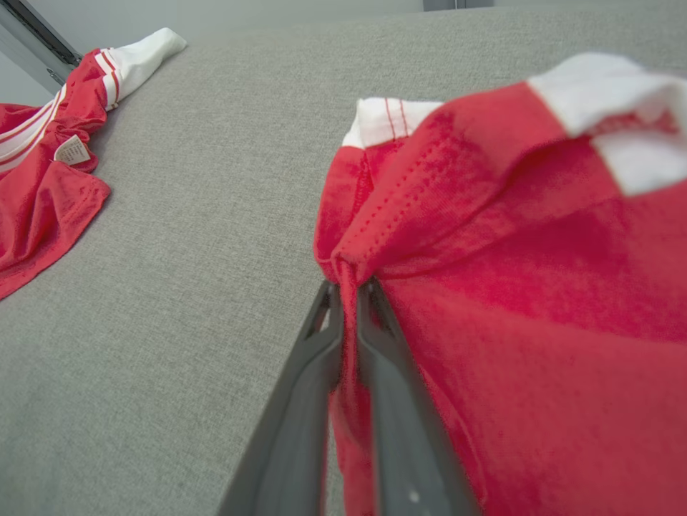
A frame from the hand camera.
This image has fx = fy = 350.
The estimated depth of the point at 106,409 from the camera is 203 millimetres.
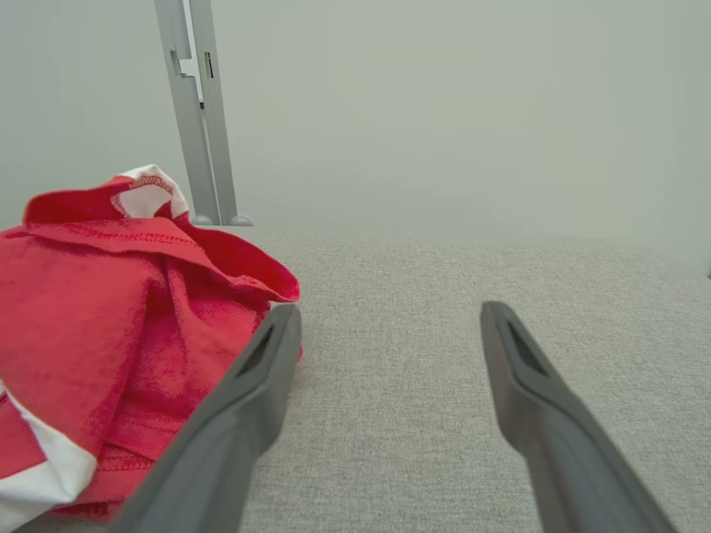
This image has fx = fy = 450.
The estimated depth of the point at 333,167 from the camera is 776 millimetres.
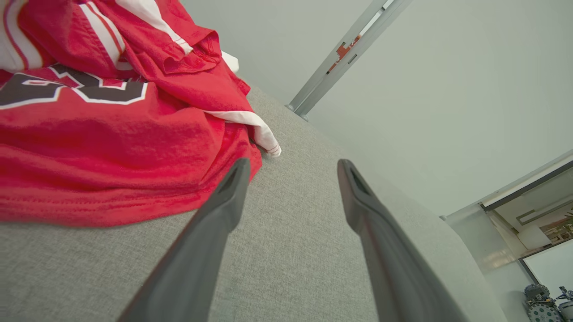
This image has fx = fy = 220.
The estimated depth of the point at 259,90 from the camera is 418 millimetres.
